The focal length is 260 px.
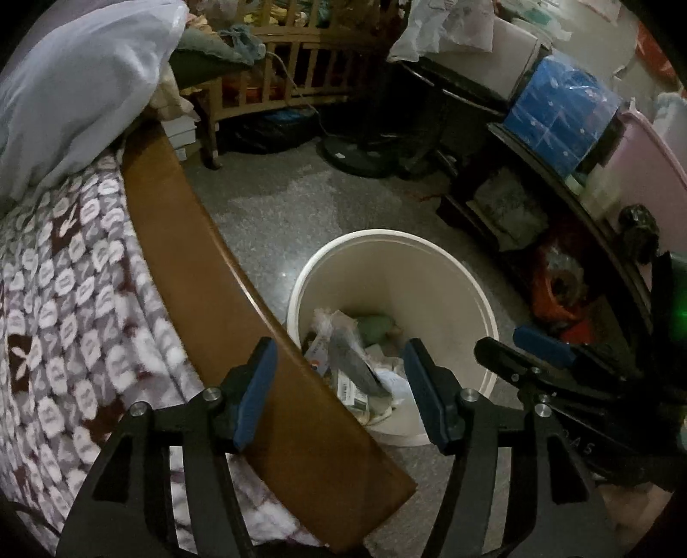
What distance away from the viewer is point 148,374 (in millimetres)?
108

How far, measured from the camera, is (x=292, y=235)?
78.1 centimetres

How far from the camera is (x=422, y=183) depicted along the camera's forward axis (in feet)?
3.55

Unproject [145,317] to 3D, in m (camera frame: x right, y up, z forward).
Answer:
(-0.115, -0.022, 0.125)

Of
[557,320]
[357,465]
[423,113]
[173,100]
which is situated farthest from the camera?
[423,113]

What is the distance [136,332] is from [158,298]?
0.03 metres

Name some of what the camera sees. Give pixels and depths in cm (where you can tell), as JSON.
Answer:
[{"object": "wooden crib", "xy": [292, 69], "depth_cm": 71.0}, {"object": "pale pillow", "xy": [73, 86]}, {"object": "patterned blanket", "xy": [73, 301]}]

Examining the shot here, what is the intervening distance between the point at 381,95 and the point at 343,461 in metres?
1.10

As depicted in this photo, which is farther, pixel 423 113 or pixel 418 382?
pixel 423 113

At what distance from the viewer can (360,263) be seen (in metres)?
0.37

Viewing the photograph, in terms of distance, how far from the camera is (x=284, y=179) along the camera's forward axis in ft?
2.98

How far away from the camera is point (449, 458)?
516 mm

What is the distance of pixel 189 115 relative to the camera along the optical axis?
0.73 m

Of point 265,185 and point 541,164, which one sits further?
point 265,185

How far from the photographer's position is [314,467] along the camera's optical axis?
0.12 meters

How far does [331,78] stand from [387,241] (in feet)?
2.99

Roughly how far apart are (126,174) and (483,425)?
0.36 metres

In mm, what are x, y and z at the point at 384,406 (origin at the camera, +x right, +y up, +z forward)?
(76, -215, 412)
